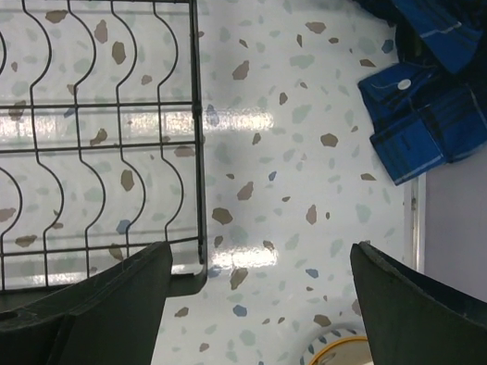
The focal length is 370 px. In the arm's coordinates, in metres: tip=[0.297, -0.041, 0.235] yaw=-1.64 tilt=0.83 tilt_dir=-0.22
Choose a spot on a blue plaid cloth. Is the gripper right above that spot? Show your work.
Blue plaid cloth: at (441, 66)
Spot straight below the gripper: (224, 206)
Gap right in the picture ≈ 0.193 m
Gap up in the picture ≈ 0.131 m
Picture right, in the arm's axes = (cos(yaw), sin(yaw)) = (cos(-1.64), sin(-1.64)) = (-0.069, -0.998)
Picture up, in the arm's axes = (-sin(yaw), cos(yaw)) = (0.998, -0.069)
Move = gap right · picture right + gap up · picture up = 0.193 · (-0.069, -0.998) + 0.131 · (0.998, -0.069) = (0.117, -0.202) m
Target = tip + move = (0.297, -0.041) + (0.117, -0.202) = (0.414, -0.243) m
Distance to move = √(0.117² + (-0.202)²) = 0.233 m
Lined up (within 0.02 m)? 0.233 ≥ 0.02, so no
